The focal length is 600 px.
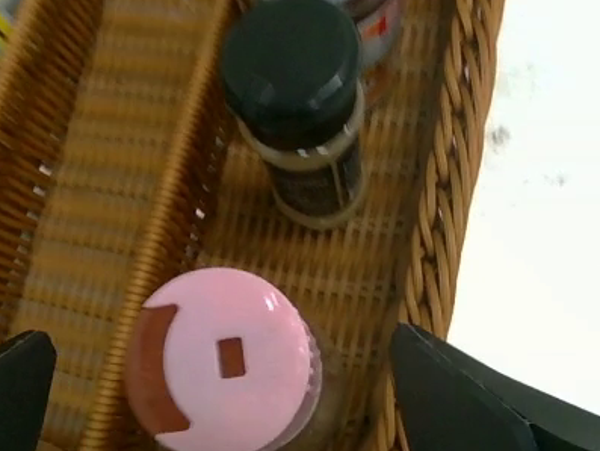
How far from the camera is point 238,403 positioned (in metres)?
0.157

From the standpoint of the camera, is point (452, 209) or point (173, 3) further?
point (173, 3)

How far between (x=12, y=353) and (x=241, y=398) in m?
0.063

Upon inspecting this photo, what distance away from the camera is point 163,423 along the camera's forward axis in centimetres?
15.9

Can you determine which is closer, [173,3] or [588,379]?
[588,379]

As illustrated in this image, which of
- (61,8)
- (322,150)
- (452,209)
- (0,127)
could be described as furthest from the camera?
(61,8)

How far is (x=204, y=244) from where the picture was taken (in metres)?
0.262

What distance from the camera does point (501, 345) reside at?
250 mm

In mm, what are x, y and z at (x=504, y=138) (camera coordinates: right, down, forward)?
(89, -38, 274)

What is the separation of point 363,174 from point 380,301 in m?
0.053

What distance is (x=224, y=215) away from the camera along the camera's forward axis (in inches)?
10.50

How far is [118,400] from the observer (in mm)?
200

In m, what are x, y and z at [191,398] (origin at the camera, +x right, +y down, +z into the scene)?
(-0.030, 0.048, 0.159)

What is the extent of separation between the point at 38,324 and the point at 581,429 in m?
0.242

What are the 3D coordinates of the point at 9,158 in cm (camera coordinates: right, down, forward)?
(-12.7, -3.0, 25.0)

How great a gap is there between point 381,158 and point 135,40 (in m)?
0.138

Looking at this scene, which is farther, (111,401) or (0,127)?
(0,127)

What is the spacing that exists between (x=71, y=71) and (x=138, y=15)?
4.6cm

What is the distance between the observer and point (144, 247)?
0.212m

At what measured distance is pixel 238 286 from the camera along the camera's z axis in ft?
0.547

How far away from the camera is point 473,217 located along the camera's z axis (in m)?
0.266

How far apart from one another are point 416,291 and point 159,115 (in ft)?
0.514

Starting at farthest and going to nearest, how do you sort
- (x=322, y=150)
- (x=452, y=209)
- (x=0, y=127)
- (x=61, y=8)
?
(x=61, y=8) > (x=0, y=127) > (x=452, y=209) > (x=322, y=150)
